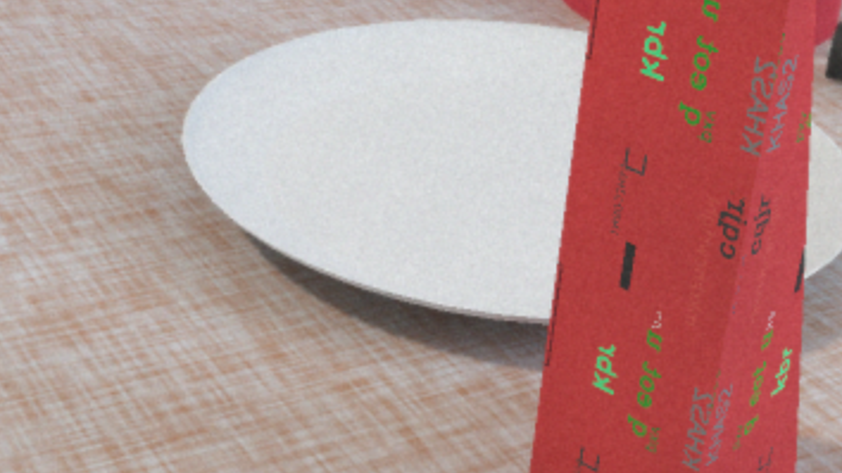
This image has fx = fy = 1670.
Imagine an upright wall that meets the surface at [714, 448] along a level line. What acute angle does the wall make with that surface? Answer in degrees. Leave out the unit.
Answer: 1
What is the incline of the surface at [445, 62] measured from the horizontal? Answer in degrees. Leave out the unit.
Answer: 22
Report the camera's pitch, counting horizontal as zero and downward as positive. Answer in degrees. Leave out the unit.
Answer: 28
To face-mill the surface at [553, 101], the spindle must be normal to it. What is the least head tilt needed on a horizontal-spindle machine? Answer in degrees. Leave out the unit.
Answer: 90
